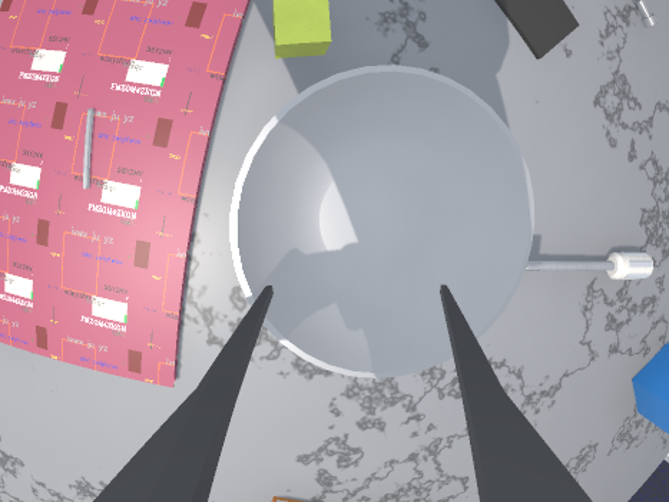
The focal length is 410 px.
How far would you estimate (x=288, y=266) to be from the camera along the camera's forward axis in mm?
204

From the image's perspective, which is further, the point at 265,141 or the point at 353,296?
the point at 353,296

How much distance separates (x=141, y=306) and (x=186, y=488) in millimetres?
137

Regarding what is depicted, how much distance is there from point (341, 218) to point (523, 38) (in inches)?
6.26

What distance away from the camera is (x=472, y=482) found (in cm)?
27.8

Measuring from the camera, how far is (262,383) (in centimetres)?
23.1

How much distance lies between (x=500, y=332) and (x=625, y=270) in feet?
0.338

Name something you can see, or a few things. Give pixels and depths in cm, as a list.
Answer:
- screwdriver [613, 266]: 24.0 cm
- tile [537, 19]: 20.5 cm
- book [143, 177]: 18.9 cm
- cube [301, 25]: 16.9 cm
- bowl [381, 218]: 21.7 cm
- bolt [643, 10]: 20.9 cm

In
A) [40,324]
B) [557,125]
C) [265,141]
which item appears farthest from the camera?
[557,125]

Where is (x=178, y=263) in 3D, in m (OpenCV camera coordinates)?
(-0.080, 0.006, 0.200)

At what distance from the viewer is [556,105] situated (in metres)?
0.223

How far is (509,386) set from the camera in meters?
0.262

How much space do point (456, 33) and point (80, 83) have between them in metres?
0.207

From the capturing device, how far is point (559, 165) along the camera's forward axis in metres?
0.232

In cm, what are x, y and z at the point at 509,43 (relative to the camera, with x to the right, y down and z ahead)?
(10.3, -12.7, 21.0)

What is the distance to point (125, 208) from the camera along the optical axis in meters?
0.190

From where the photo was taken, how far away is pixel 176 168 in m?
0.191

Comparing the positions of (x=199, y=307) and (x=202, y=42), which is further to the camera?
(x=199, y=307)
